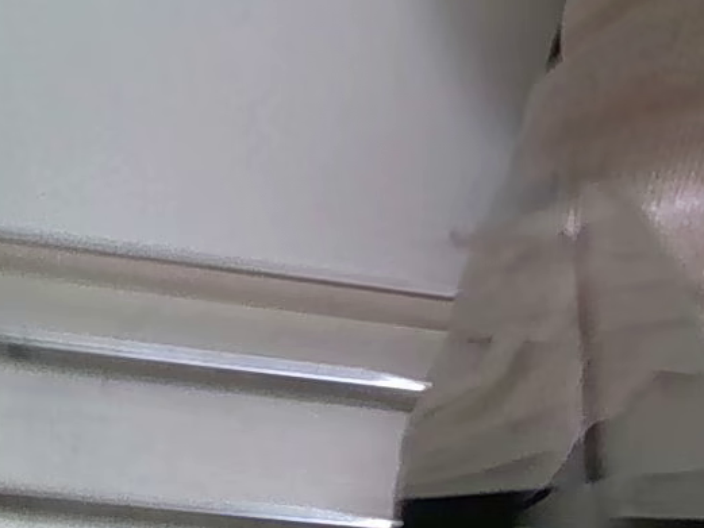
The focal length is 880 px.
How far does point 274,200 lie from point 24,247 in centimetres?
6.7

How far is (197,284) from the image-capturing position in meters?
0.25

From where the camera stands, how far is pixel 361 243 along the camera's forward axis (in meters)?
0.25

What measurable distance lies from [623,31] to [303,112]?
0.10 metres

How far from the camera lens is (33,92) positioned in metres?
0.24

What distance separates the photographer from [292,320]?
25.3 centimetres

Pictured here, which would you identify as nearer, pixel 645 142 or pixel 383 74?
pixel 645 142

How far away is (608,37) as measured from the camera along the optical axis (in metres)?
0.18

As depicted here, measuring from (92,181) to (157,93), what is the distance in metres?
0.03

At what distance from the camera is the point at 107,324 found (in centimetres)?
25.4

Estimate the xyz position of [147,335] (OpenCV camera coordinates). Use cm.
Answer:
(-5.5, 1.9, 25.4)

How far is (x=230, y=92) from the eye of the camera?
0.24 metres

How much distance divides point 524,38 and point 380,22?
1.59 inches

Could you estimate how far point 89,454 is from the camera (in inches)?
10.10

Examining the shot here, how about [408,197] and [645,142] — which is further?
[408,197]

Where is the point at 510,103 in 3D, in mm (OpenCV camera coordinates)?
(44, -45, 244)

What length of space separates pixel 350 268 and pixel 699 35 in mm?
119

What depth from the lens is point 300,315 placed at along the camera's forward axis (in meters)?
0.25

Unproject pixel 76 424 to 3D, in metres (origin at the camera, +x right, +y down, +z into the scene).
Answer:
(-0.074, 0.043, 0.256)

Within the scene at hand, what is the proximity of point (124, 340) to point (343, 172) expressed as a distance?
75mm
